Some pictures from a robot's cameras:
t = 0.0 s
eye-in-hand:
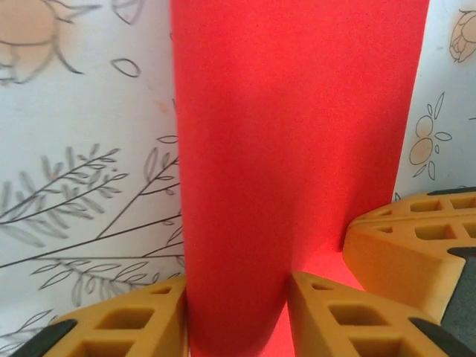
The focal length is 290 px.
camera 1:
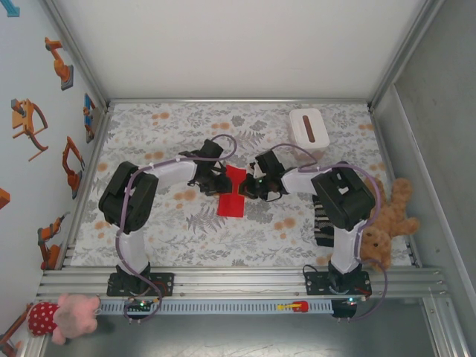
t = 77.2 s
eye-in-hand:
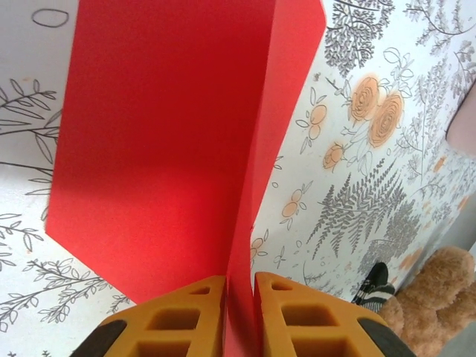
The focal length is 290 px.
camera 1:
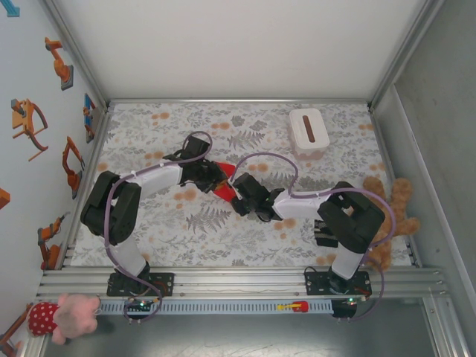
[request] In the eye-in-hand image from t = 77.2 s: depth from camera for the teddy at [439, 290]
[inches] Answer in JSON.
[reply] {"result_in": 18.1}
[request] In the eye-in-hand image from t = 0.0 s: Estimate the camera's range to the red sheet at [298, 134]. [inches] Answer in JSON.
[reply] {"result_in": 3.3}
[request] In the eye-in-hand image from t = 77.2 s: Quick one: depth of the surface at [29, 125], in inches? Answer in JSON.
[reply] {"result_in": 3.3}
